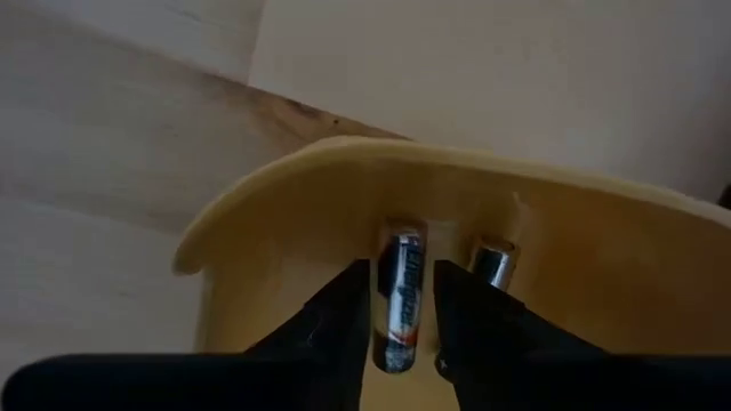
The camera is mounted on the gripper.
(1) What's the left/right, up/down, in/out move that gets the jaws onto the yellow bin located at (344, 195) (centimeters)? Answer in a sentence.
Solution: To land the fingertips on the yellow bin located at (344, 195), translate the gripper 1.7 centimeters to the left, 2.2 centimeters up and 0.5 centimeters forward.
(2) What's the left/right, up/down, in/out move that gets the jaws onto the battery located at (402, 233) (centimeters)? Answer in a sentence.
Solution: To land the fingertips on the battery located at (402, 233), translate the gripper 0.2 centimeters to the left, 1.5 centimeters up and 0.6 centimeters back.
